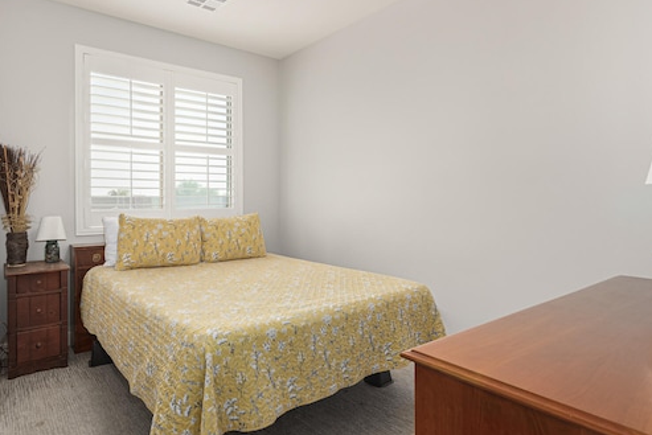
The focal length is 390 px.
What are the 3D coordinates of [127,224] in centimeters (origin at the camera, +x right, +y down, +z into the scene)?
(-157, 5, 296)

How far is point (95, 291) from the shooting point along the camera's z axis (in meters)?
2.67

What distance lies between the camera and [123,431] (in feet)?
6.49

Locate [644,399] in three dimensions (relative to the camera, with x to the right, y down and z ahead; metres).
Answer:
(0.55, 0.32, 0.75)

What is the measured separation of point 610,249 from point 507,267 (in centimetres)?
58

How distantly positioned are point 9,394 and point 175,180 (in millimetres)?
2122

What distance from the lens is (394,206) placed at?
3432mm

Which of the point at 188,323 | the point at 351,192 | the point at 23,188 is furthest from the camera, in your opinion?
the point at 351,192

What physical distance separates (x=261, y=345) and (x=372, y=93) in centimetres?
262

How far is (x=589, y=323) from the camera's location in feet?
3.89

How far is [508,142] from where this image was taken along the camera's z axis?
8.96ft

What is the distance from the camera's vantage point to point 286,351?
177cm

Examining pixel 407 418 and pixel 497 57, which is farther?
pixel 497 57

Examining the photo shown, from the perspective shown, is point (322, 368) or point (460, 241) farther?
point (460, 241)

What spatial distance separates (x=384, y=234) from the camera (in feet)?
11.6

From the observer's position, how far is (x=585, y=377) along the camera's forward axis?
2.75 feet

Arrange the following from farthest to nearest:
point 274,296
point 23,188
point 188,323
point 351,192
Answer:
point 351,192 > point 23,188 > point 274,296 > point 188,323

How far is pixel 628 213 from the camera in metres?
2.29

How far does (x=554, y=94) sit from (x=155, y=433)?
2800 millimetres

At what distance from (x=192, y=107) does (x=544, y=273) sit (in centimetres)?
333

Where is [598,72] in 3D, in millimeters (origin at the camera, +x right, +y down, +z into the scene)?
(1530, -830, 2346)

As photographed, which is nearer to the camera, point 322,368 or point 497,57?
point 322,368

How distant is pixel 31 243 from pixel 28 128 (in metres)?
0.92
